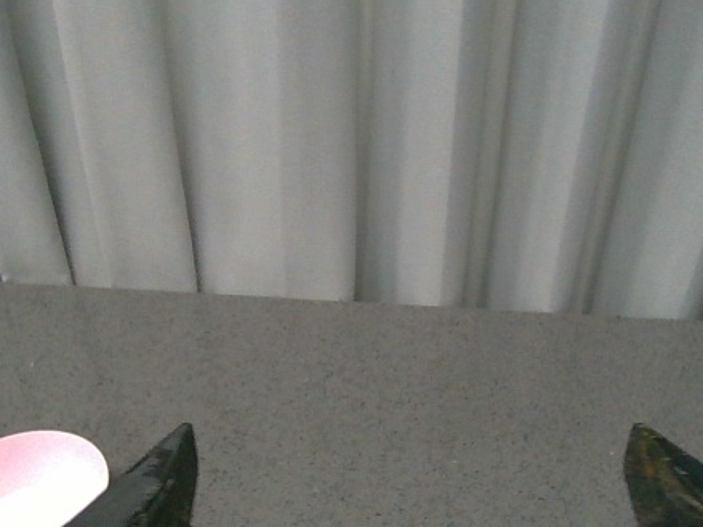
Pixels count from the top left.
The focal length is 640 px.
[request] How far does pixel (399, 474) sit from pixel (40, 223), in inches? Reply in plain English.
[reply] It comes to 18.1 in.
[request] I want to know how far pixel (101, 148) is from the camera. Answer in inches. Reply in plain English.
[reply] Depth: 24.1 in.
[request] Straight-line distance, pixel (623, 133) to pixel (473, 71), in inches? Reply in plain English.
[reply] That's roughly 7.0 in.
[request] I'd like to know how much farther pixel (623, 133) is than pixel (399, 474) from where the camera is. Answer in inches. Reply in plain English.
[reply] It's 6.9 in farther away.
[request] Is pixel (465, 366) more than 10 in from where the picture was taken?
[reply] Yes.
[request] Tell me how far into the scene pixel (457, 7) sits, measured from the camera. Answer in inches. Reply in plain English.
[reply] 21.9 in.
